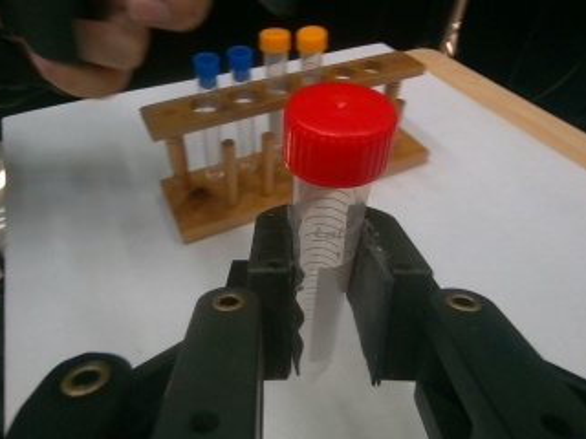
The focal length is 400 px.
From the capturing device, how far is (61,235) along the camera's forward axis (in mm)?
309

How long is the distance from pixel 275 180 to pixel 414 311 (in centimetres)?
27.0

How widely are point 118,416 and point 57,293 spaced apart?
10.32 inches

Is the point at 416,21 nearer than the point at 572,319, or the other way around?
the point at 572,319

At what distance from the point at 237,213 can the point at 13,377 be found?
17.6cm

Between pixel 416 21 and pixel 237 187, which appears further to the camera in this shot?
pixel 416 21

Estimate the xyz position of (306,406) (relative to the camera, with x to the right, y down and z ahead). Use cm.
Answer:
(0.8, 10.6, 22.4)

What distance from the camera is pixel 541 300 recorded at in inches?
11.00

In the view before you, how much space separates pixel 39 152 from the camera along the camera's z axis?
38.2 centimetres

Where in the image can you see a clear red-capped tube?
(334, 196)

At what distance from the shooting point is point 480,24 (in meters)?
1.354

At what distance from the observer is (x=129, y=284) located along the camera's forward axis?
0.277 meters

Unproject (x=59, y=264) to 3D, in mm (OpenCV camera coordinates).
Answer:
(-173, 33, 289)

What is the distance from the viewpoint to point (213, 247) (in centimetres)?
30.4

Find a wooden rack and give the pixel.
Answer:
(281,156)

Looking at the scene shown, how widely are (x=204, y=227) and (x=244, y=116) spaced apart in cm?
8.9

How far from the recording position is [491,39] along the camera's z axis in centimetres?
135.2

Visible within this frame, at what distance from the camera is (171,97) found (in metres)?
0.462

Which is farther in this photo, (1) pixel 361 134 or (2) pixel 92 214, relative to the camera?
(2) pixel 92 214
